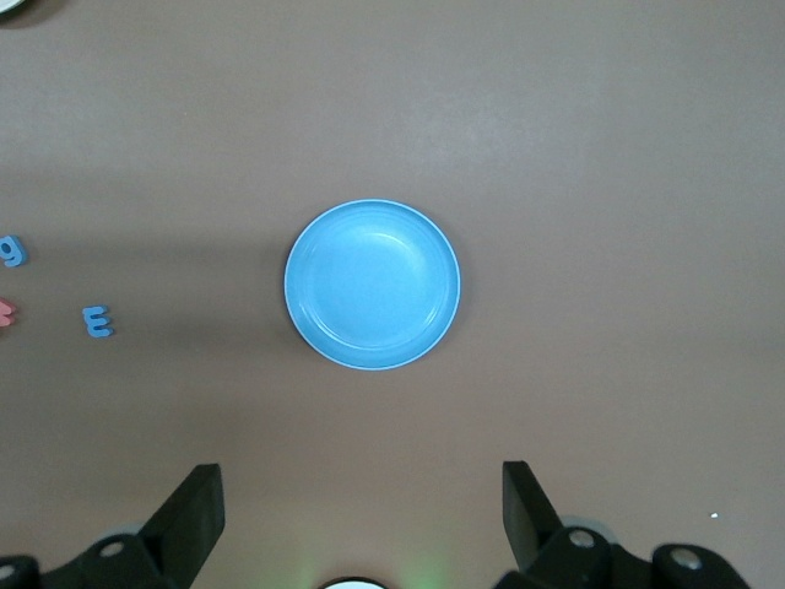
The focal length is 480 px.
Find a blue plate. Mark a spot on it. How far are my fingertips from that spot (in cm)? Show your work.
Where the fingertips would meet: pixel (364, 469), depth: about 16.4 cm
Blue plate: pixel (374, 284), depth: about 55.1 cm
Ahead = object depth - fingertip depth = 55.1 - 16.4 = 38.7 cm
Right of the fingertips: about -1.3 cm
Down from the fingertips: about -7.4 cm
Total distance = sqrt(ahead^2 + right^2 + down^2) = sqrt(38.7^2 + (-1.3)^2 + (-7.4)^2) = 39.4 cm
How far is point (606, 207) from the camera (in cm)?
54.3
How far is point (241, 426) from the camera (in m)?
0.59
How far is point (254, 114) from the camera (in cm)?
50.9
